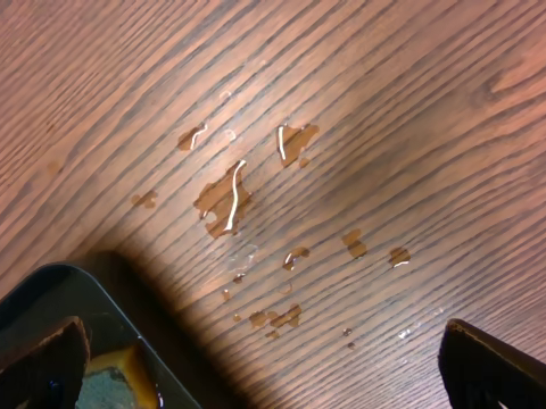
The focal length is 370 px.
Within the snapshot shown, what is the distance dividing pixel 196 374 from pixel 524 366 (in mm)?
184

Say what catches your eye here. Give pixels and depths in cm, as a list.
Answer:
- sponge [110, 382]: 20.9 cm

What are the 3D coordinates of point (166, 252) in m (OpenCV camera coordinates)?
(-0.065, 0.030, 0.225)

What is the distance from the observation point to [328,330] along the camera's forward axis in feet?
0.737

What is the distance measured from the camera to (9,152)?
221 mm

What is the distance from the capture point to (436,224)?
8.16 inches

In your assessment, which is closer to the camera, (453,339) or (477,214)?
(453,339)

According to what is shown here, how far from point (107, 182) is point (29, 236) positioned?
6.7 cm

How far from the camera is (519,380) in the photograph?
0.223 ft

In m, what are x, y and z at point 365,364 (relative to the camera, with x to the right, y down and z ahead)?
(0.057, 0.098, 0.227)

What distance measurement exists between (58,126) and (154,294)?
0.117m

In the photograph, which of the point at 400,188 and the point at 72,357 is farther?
the point at 400,188

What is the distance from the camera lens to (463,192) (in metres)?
0.203

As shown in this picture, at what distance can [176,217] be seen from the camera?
22.0 centimetres

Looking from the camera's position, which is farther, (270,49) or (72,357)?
(270,49)

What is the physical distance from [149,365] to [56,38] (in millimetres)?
199

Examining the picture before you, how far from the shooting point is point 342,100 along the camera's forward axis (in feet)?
0.655

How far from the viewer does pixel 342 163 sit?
0.674 feet
